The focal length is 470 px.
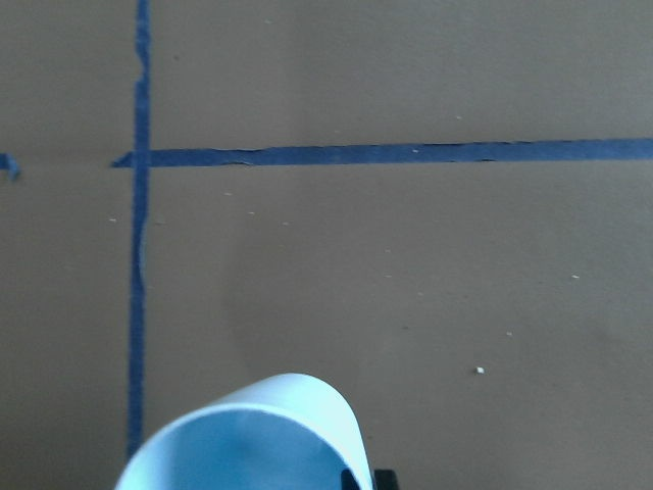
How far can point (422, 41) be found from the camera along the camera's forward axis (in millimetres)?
247

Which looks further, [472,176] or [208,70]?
[208,70]

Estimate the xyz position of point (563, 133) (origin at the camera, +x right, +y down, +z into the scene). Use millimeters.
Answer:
(117, -55, 234)

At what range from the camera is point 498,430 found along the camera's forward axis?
0.23 m

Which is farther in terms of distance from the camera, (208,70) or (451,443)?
(208,70)

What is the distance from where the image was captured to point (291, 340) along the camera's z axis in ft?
0.84

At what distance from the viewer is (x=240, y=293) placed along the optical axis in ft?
0.85

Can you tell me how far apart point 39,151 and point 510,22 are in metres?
0.28

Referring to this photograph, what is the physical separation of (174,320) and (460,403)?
160 millimetres

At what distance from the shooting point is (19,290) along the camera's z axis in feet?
0.93

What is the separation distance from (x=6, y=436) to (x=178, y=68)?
242mm

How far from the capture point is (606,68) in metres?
0.23

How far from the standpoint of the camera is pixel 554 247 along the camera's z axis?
234mm

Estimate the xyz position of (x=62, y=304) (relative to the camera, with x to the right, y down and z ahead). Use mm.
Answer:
(-157, 36, 278)

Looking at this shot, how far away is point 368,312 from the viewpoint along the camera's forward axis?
248 millimetres

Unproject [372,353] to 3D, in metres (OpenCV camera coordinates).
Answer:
(0.024, 0.058, 0.247)

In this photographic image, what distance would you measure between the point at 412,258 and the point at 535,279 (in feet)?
0.20

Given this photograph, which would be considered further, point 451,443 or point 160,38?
point 160,38

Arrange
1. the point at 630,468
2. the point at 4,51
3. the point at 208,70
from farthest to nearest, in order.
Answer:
1. the point at 4,51
2. the point at 208,70
3. the point at 630,468

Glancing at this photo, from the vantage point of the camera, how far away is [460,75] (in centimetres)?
24.3

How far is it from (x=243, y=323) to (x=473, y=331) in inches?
4.81

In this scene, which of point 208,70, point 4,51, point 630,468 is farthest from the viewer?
point 4,51

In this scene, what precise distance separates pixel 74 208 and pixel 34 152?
4.5 centimetres
